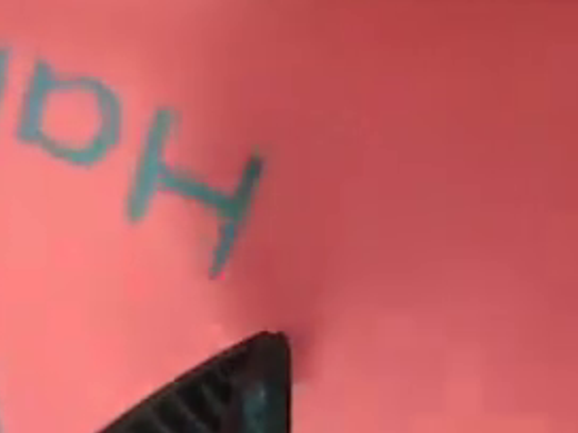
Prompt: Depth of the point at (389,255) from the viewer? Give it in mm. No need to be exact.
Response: 129 mm

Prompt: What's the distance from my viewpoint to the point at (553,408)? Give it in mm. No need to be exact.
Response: 127 mm

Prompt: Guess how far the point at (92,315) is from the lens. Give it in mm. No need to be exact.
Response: 145 mm

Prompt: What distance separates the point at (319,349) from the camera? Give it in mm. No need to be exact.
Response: 135 mm

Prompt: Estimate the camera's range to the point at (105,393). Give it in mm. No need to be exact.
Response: 147 mm

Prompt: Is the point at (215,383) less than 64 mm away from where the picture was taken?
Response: no

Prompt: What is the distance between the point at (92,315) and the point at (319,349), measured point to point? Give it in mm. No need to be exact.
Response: 35 mm

